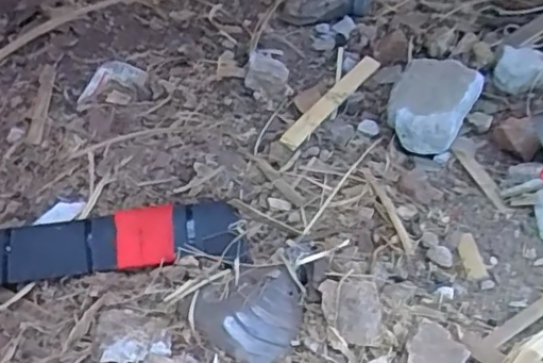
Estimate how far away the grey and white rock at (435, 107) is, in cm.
68.6
